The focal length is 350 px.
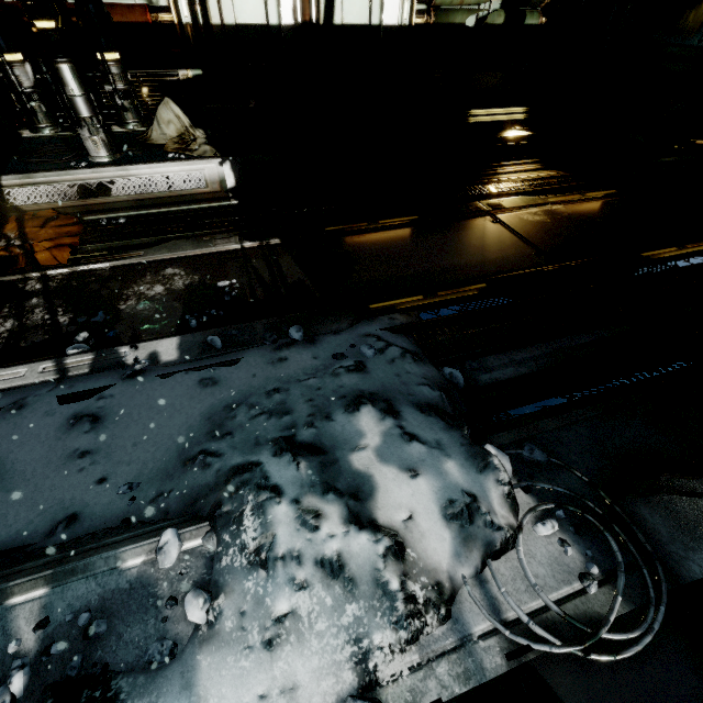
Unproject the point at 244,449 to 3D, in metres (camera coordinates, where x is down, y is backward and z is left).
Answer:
(0.58, -2.09, 0.64)

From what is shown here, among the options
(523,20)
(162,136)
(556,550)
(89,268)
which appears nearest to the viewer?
(556,550)

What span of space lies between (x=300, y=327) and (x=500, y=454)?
6.42 ft

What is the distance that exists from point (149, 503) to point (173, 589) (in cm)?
65

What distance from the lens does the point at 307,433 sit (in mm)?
2068

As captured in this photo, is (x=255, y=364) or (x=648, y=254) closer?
(x=255, y=364)

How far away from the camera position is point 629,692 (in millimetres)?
1312

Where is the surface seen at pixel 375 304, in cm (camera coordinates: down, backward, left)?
(-47, -356, -24)

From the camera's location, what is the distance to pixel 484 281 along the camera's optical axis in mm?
3889

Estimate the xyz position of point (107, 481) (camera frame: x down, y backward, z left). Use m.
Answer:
(0.80, -2.16, 1.50)

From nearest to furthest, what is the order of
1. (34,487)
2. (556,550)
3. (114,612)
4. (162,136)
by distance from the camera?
(114,612) < (556,550) < (34,487) < (162,136)

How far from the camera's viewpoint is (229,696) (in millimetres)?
1228

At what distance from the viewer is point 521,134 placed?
21.7ft

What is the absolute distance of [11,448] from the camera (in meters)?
2.38

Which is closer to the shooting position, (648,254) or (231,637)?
(231,637)

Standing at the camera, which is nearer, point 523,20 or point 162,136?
point 162,136

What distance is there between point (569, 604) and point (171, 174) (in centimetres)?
633

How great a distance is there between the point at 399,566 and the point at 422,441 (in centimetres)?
68

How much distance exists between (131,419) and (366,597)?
2107 millimetres

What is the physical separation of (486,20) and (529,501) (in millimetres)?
8711

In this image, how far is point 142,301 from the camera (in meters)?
3.59

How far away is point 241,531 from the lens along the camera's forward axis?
1.57 m

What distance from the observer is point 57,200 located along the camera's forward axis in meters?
4.86
